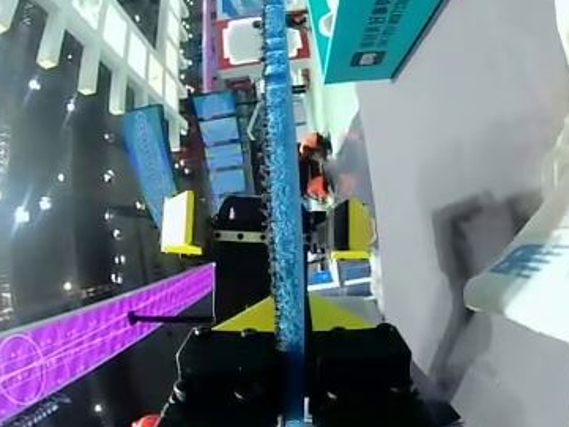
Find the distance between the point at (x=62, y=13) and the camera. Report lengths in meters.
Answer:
4.49 meters
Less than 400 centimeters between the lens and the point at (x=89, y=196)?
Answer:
No
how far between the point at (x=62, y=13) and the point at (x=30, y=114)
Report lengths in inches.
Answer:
82 inches
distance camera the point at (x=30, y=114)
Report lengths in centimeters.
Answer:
448 centimeters
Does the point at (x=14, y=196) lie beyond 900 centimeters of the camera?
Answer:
No
